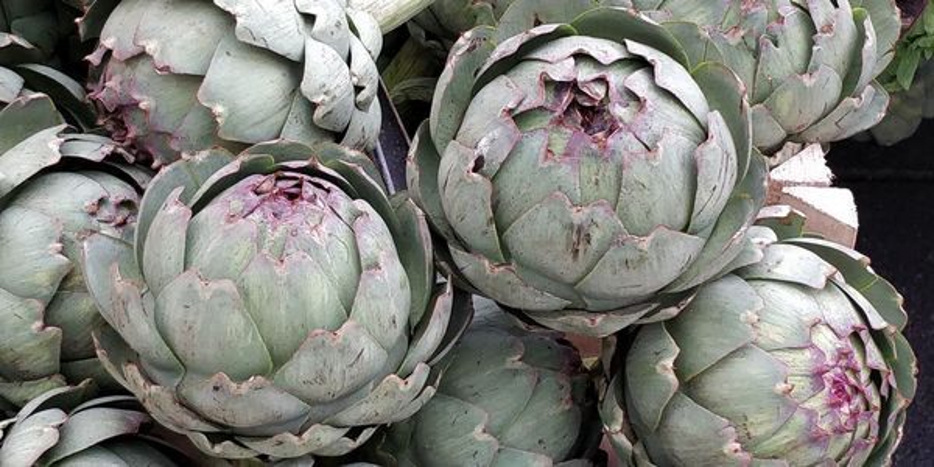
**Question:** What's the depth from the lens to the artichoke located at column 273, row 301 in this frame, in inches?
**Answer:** 22.0 inches, roughly.

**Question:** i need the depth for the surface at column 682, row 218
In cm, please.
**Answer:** Depth: 58.3 centimetres.

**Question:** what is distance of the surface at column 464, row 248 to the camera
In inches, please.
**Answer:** Roughly 23.7 inches.

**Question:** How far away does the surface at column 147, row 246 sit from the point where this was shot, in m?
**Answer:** Approximately 0.577 metres.

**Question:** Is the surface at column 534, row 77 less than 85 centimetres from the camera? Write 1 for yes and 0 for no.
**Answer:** 1

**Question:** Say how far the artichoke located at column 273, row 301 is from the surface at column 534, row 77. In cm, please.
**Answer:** Approximately 11.1 centimetres.

